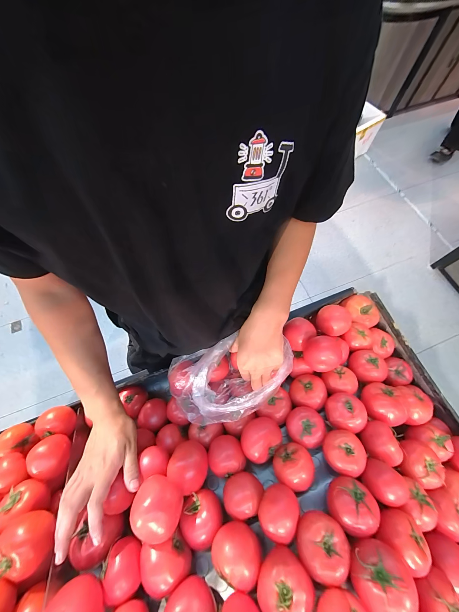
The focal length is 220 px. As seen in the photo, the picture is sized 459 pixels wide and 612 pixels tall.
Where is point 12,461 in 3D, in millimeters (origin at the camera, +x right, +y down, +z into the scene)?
(-383, 273, 393)

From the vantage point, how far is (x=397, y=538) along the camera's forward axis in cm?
30.3

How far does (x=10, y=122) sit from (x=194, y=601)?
509 millimetres

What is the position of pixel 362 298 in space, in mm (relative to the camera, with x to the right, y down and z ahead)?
(343, -20, 577)

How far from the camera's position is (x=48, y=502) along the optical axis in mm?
371

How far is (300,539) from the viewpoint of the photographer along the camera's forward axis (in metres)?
0.303

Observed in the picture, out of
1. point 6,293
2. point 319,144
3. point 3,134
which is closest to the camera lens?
point 3,134

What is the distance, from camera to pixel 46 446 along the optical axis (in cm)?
40.1

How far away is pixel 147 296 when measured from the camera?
11.21 inches

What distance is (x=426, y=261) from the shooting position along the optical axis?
1.628m

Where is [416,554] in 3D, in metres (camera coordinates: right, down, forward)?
(0.245, 0.325, 0.293)

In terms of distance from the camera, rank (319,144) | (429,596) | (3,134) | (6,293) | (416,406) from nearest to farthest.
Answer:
(3,134) → (319,144) → (429,596) → (416,406) → (6,293)

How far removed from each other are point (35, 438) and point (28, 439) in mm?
11

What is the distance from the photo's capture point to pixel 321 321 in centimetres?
51.4

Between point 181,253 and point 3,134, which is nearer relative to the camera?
point 3,134

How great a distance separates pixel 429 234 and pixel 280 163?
6.839 ft

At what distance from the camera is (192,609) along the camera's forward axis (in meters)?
0.269

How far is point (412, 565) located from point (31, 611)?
0.497 meters

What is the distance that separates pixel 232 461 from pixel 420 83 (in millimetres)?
2959

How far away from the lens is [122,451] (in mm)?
362

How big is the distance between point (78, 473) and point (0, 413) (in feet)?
4.685

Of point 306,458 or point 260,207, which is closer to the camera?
point 260,207
